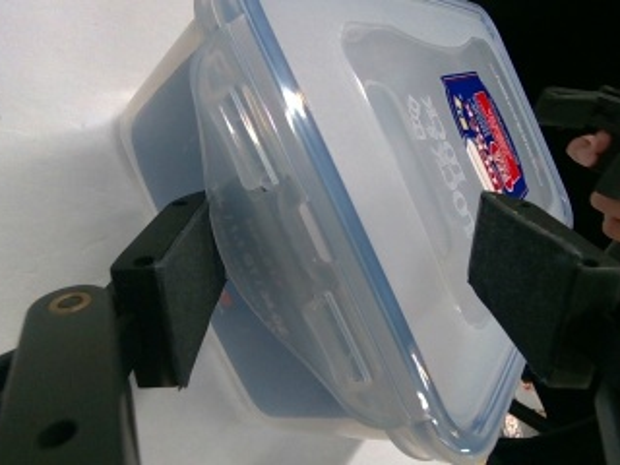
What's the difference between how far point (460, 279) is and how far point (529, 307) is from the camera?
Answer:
Close to 0.9 in.
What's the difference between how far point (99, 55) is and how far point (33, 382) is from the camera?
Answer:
Close to 3.1 in.
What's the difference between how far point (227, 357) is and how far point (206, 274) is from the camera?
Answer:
Close to 1.6 in.
